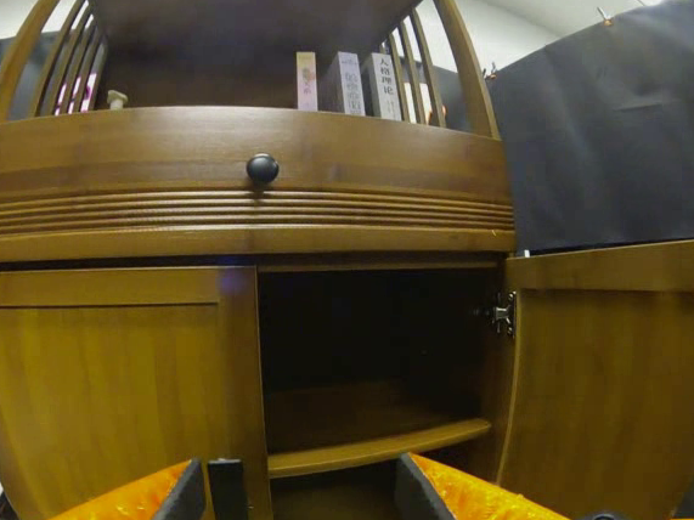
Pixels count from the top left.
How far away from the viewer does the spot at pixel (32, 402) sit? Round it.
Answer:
9 in
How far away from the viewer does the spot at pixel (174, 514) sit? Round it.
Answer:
4 in
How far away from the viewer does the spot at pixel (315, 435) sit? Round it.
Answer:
15 in
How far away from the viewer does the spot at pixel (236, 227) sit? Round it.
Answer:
12 in
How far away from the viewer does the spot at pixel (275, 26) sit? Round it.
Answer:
24 in
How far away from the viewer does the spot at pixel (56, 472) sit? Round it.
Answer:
9 in
